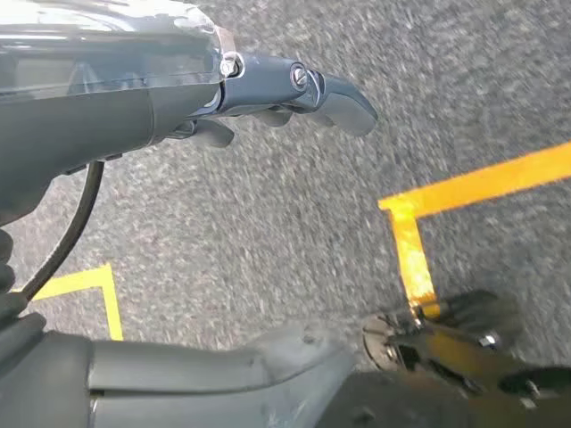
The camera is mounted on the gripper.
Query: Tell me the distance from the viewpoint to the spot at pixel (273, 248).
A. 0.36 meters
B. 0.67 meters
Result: B
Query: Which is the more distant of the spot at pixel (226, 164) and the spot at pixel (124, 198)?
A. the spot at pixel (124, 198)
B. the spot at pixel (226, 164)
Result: A
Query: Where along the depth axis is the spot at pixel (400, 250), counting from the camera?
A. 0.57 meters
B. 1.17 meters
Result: A
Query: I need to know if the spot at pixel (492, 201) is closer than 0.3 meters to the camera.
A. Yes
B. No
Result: B
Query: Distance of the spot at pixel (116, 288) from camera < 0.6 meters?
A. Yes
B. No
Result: B
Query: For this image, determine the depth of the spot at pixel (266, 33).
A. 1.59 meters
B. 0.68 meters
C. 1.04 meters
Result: B
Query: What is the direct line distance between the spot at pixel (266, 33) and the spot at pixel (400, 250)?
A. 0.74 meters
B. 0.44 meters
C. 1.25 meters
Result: B
